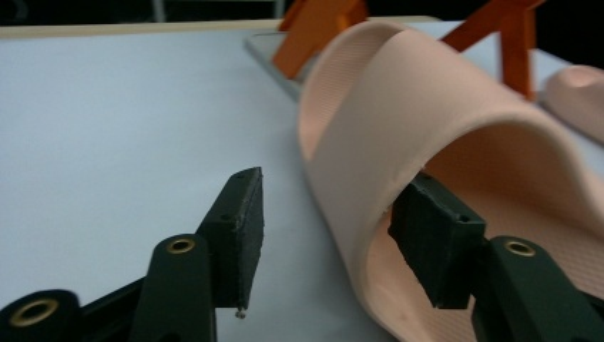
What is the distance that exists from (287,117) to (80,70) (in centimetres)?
18.6

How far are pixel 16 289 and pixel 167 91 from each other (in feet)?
0.58

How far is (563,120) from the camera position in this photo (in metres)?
0.34

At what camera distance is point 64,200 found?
0.559ft

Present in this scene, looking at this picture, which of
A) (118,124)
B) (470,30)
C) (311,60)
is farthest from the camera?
(470,30)

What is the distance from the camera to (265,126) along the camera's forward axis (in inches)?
9.78

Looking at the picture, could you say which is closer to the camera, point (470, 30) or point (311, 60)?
point (311, 60)

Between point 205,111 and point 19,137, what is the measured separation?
0.12 meters

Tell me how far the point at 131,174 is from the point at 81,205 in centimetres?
3.2

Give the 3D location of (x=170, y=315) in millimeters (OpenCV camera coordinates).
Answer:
(-20, 22, 47)

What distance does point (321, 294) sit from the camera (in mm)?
153

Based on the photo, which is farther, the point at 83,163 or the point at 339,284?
the point at 83,163

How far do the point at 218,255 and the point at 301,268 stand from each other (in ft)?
0.33

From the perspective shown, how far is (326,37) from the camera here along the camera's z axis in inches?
8.63

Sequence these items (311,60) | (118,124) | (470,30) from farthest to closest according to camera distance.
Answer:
(470,30), (311,60), (118,124)

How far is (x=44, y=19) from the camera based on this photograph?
4.689 feet

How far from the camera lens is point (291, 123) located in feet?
0.84

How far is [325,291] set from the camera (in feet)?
0.51

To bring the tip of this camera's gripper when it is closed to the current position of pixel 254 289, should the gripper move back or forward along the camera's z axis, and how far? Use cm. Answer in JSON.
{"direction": "forward", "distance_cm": 3.6}

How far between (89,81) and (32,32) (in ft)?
0.55

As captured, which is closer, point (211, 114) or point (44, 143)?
point (44, 143)

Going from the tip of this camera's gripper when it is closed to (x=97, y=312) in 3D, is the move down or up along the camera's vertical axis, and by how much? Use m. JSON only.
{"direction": "down", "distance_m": 0.018}

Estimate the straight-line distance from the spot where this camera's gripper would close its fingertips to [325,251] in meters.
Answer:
0.07

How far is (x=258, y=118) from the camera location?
0.835ft

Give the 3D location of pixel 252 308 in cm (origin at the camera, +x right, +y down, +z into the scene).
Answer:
(-2.3, 6.4, 14.3)

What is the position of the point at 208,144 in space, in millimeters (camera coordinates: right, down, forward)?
(-67, -19, 222)

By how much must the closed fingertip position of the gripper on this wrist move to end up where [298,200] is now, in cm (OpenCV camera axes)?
(-1.2, 1.1, 8.3)
